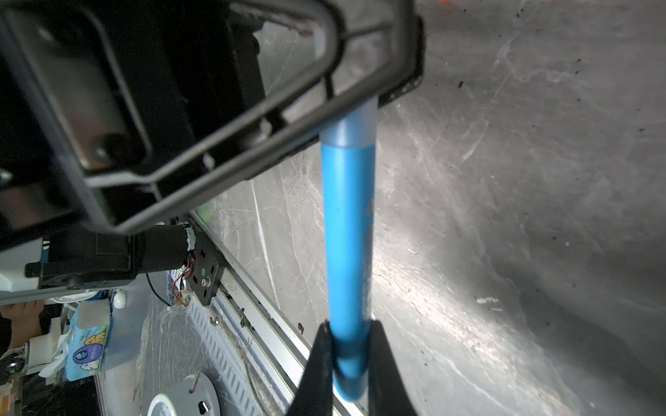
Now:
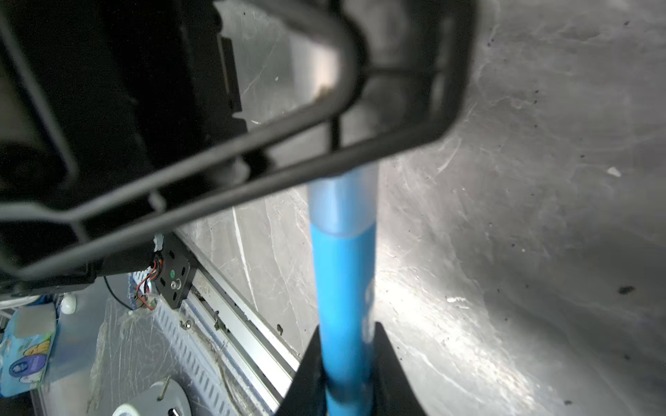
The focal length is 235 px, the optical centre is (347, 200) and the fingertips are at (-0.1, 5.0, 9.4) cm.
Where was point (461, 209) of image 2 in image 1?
[490, 199]
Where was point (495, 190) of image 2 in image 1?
[531, 176]
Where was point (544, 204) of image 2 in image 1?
[593, 189]
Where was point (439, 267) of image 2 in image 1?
[466, 265]
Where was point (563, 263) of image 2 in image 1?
[620, 259]
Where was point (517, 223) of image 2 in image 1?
[558, 213]
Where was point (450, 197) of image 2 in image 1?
[478, 186]
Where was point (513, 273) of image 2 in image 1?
[555, 270]
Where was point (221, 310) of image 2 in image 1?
[246, 308]
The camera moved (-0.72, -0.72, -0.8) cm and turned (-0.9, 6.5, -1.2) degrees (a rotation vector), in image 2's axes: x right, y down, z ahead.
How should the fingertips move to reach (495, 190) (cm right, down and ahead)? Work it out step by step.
Same point in image 1: (531, 176)
Lens distortion: small
With the camera's turn undone = (531, 176) rotated by (0.9, -6.5, 1.2) degrees = (492, 178)
Shift in y = 178 − 190 = -12 px
Pixels from centre = 178 − 200 = -22 px
Depth = (focal length × move down − pixels from centre × move ahead) / shift = (235 × (-0.72) − (-22) × (-0.8)) / (-12) = (-169.2 − 17.6) / (-12) = -186.8 / (-12) = 15.6 cm
Right of the camera = (x − centre x) × depth / focal length = (495 − 347) × 15.6 / 235 = 9.8 cm
Down from the camera = (y − centre y) × depth / focal length = (190 − 200) × 15.6 / 235 = -0.7 cm
From the fingertips = (right, down, depth) − fingertips = (9.8, -0.7, 15.6) − (-0.1, 5.0, 9.4) = (9.9, -5.7, 6.2) cm
If I closed now, would that point be between the fingertips? no
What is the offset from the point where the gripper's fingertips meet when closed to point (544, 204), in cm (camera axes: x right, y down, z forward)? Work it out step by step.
Same point in image 1: (593, 189)
Lens distortion: small
With the camera's turn undone = (593, 189) rotated by (0.9, -6.5, 1.2) degrees = (543, 191)
Shift in y = 191 − 204 = -13 px
Pixels from centre = 191 − 200 = -9 px
Depth = (focal length × move down − pixels from centre × move ahead) / shift = (235 × (-0.72) − (-9) × (-0.8)) / (-13) = (-169.2 − 7.2) / (-13) = -176.4 / (-13) = 13.6 cm
Right of the camera = (x − centre x) × depth / focal length = (544 − 347) × 13.6 / 235 = 11.4 cm
Down from the camera = (y − centre y) × depth / focal length = (204 − 200) × 13.6 / 235 = 0.2 cm
From the fingertips = (right, down, depth) − fingertips = (11.4, 0.2, 13.6) − (-0.1, 5.0, 9.4) = (11.5, -4.8, 4.2) cm
If I closed now, would that point be between the fingertips? no
